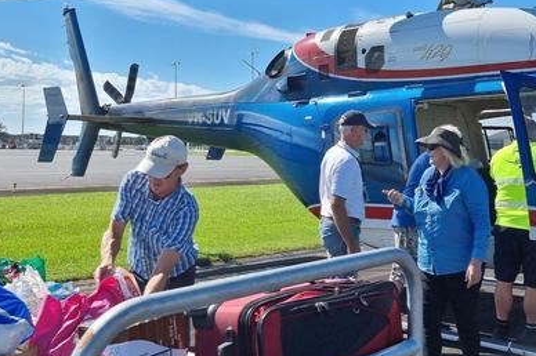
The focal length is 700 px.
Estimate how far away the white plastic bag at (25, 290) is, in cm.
362.9
